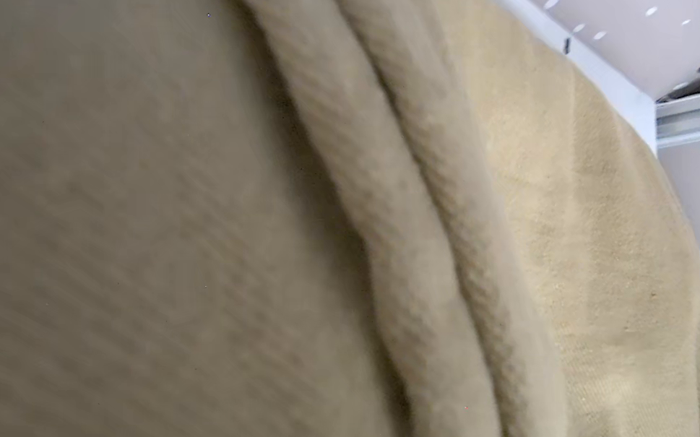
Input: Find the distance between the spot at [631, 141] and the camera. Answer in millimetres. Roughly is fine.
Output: 174
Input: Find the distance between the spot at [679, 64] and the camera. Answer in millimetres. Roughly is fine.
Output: 440
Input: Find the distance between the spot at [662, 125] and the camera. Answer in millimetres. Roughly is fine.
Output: 508
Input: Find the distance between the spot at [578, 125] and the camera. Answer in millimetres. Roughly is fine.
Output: 163
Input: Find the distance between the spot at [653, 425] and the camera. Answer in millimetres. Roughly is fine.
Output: 148
